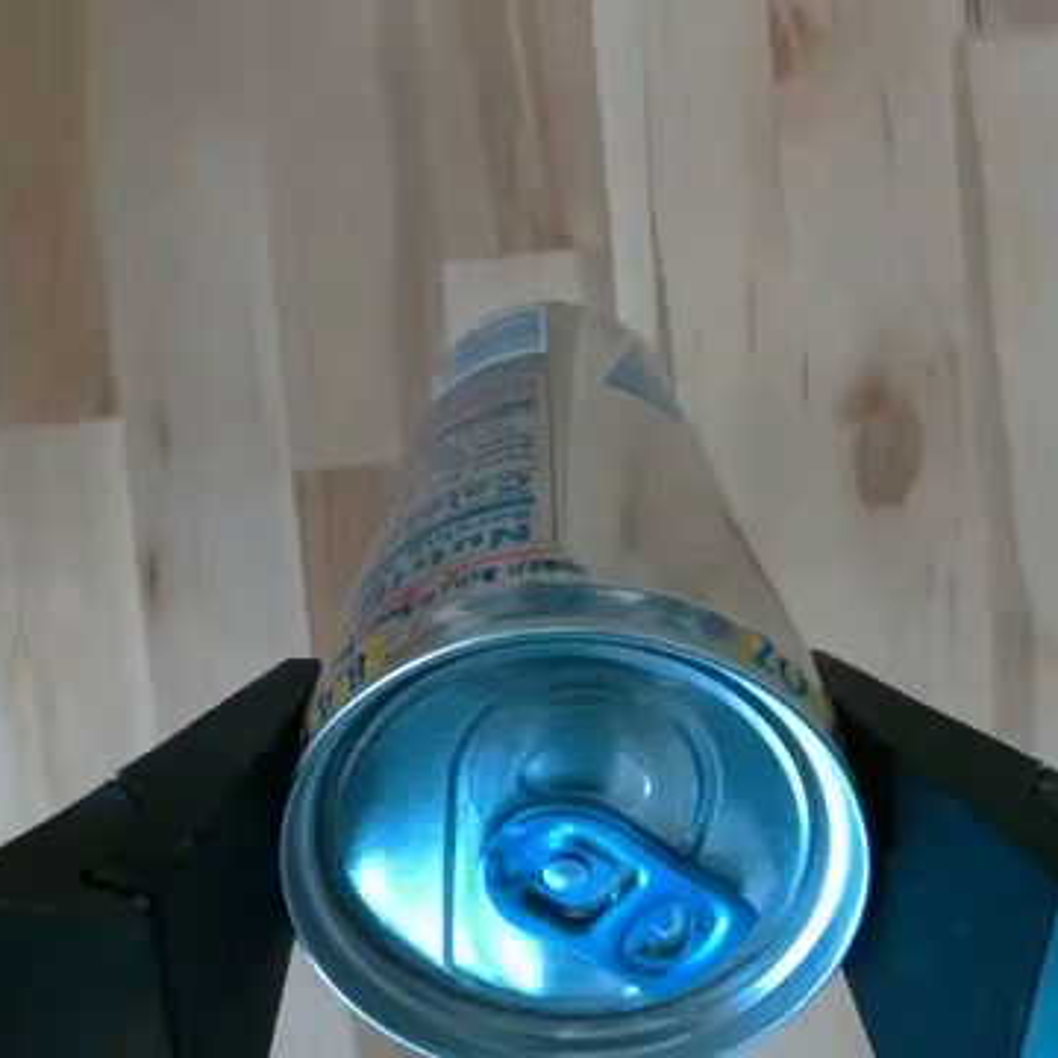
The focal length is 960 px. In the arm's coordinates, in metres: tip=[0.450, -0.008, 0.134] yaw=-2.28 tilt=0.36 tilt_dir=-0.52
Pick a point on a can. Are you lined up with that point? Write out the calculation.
Can: pixel (577, 836)
Spot straight below the gripper: (550, 702)
Gap right in the picture ~ 0.001 m
Gap up in the picture ~ -0.004 m
Picture right, in the arm's axes = (cos(yaw), sin(yaw)) = (cos(-2.28), sin(-2.28)) = (-0.651, -0.759)
Picture up, in the arm's axes = (-sin(yaw), cos(yaw)) = (0.759, -0.651)
Move = gap right * picture right + gap up * picture up = 0.001 * (-0.651, -0.759) + (-0.004) * (0.759, -0.651) = (-0.004, 0.002) m
Goal = tip + move = (0.450, -0.008) + (-0.004, 0.002) = (0.446, -0.006) m
Length of the move = sqrt((-0.004)**2 + 0.002**2) = 0.004 m
Lined up (within 0.02 m)? 0.004 < 0.02, so yes
